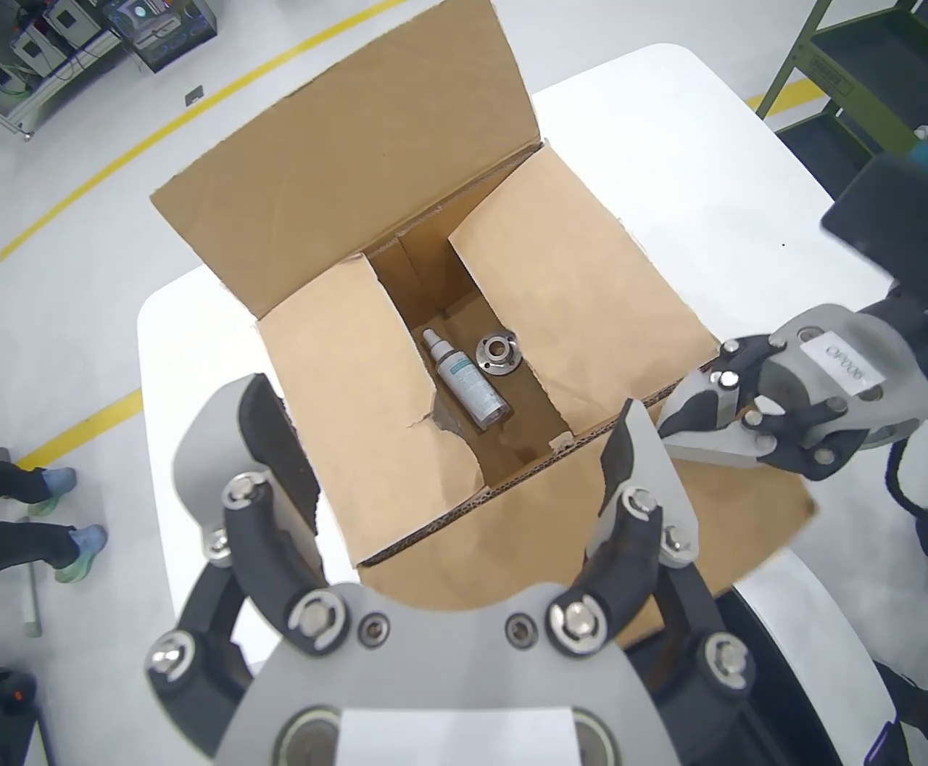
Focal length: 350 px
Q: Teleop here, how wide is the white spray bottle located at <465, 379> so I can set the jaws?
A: About 3.8 centimeters.
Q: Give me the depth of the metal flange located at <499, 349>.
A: That's 39.9 centimeters.
